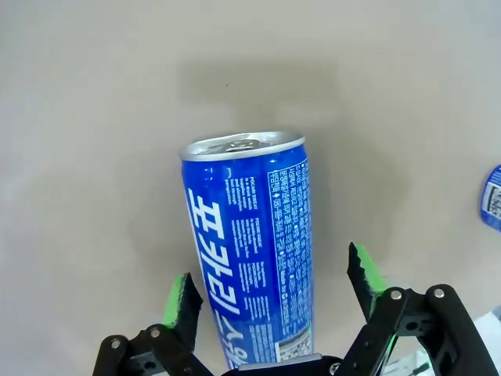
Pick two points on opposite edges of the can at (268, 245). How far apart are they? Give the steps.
Physical size ≈ 4.6 cm
Edge pixels: (198, 256), (310, 240)
Apparent size = √((310 - 198)² + (256 - 240)²) = 113 px
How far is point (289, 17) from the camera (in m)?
0.122
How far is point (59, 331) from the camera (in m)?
0.165
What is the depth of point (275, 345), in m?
0.116
